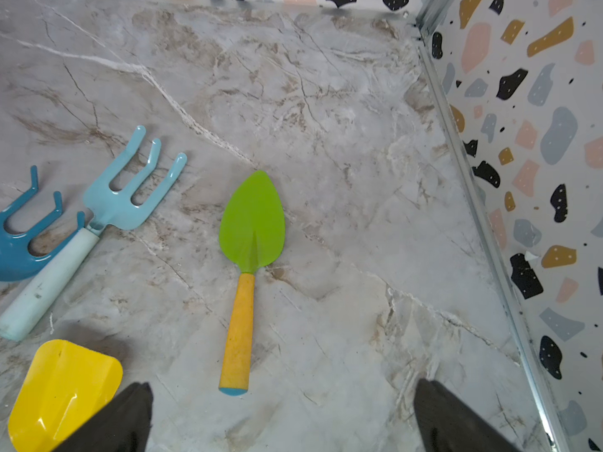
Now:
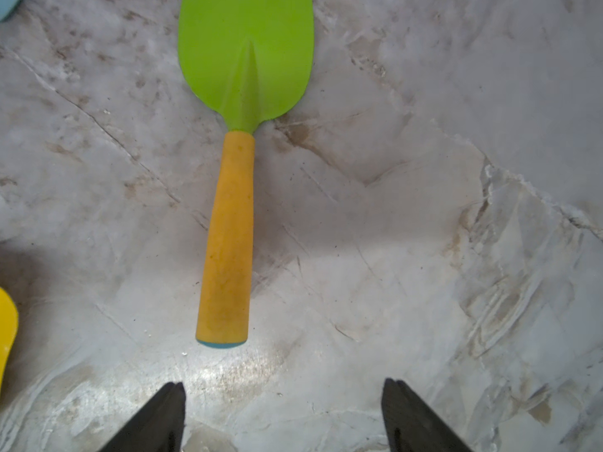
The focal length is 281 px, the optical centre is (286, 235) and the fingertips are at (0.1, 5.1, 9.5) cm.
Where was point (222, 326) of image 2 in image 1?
[235, 378]
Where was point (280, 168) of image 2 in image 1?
[268, 291]
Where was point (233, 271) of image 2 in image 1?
[242, 347]
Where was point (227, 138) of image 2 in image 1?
[241, 277]
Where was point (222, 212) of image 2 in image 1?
[236, 315]
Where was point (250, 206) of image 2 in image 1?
[251, 312]
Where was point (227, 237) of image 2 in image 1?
[239, 328]
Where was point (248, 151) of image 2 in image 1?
[251, 283]
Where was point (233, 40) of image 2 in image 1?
[245, 230]
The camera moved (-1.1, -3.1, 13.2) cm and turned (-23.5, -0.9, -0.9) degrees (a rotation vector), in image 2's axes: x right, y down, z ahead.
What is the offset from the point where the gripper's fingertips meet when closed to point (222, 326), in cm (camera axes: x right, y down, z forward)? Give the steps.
Same point in image 1: (235, 378)
Lens distortion: small, but non-square pixels can throw off triangulation
Depth by eye ≈ 13.0 cm
Right of the camera ≈ -3.0 cm
Down from the camera ≈ 3.9 cm
From the fingertips = (right, down, depth) − fingertips = (-3.0, 3.9, 13.0) − (0.1, 5.1, 9.5) = (-3.1, -1.2, 3.5) cm
Between the fingers? no
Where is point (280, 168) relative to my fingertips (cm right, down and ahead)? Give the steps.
Same point in image 1: (268, 291)
Lens distortion: small
Without the rotation = (268, 291) rotated by (23.5, 0.9, 0.9) degrees = (272, 174)
Disparity in x = 272 − 280 = -8 px, too small to triangulate
Depth by eye ≈ 16.8 cm
Right of the camera ≈ -0.3 cm
Down from the camera ≈ -3.7 cm
From the fingertips = (right, down, depth) − fingertips = (-0.3, -3.7, 16.8) − (0.1, 5.1, 9.5) = (-0.4, -8.8, 7.3) cm
Between the fingers? no
